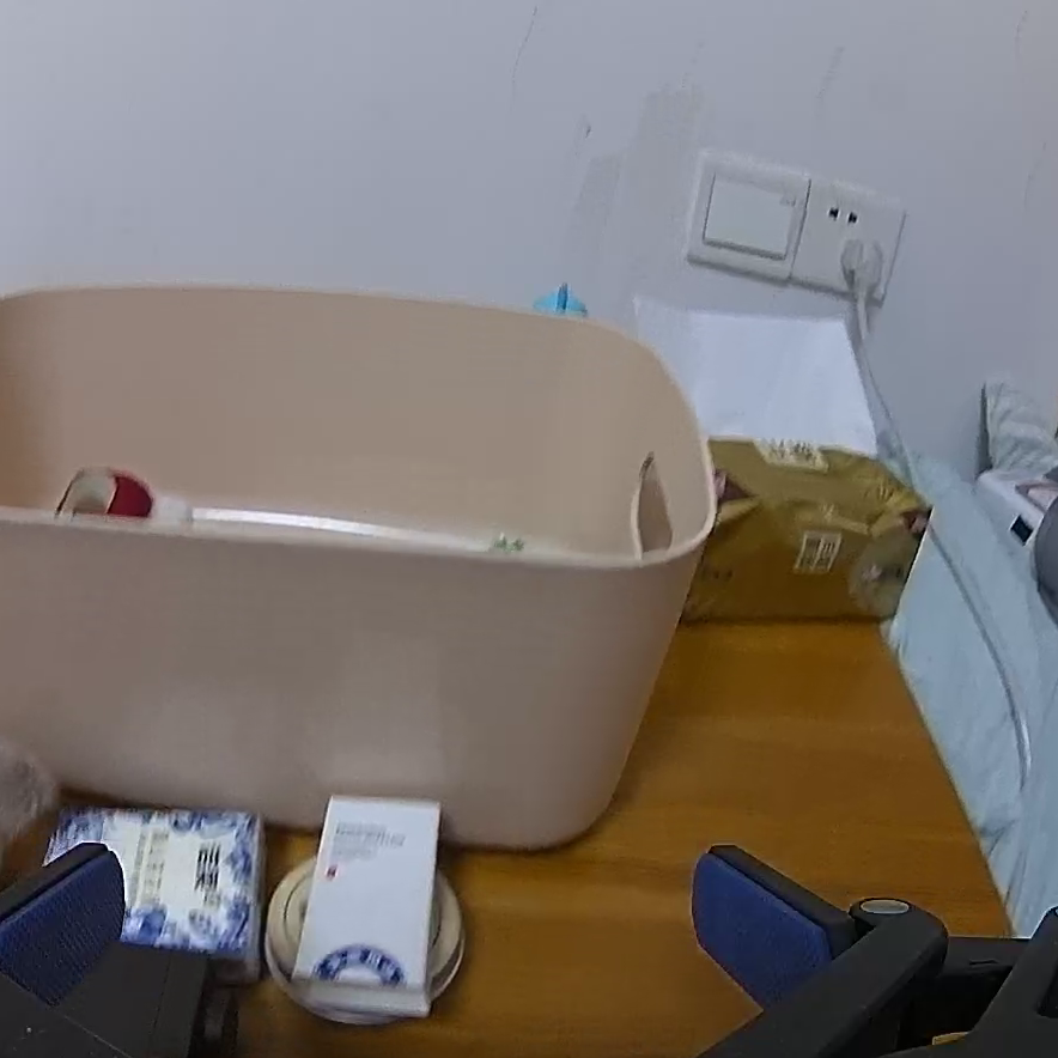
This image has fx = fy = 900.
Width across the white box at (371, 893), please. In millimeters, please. Roughly 31 mm.
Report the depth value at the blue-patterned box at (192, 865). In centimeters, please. Roughly 23.9 cm.
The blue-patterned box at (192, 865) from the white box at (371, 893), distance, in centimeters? Roughly 5.5 cm.
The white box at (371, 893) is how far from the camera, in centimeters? Roughly 22.1 cm.
